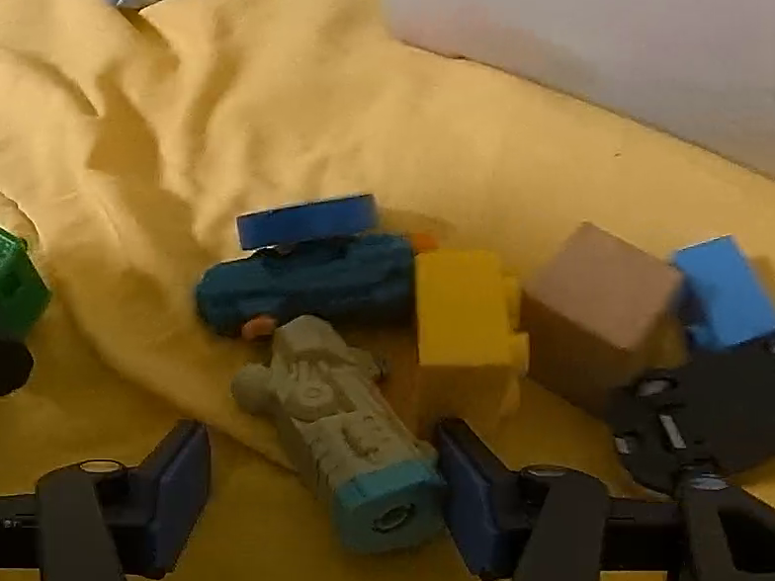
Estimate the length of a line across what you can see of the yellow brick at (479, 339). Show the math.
Physical size ≈ 2.4 cm
Edges: (416, 338), (528, 341)
Apparent size = √((528 − 416)² + (341 − 338)²) = 112 px
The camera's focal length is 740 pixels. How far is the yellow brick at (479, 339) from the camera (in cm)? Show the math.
Depth = focal length × physical size ÷ apparent size = 740 × 2.4 ÷ 112 = 15.9 cm
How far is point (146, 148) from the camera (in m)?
0.254
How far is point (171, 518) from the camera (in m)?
0.102
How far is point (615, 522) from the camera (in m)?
0.085
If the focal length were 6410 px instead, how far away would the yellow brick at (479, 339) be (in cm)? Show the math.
Depth = focal length × physical size ÷ apparent size = 6410 × 2.4 ÷ 112 = 137.4 cm
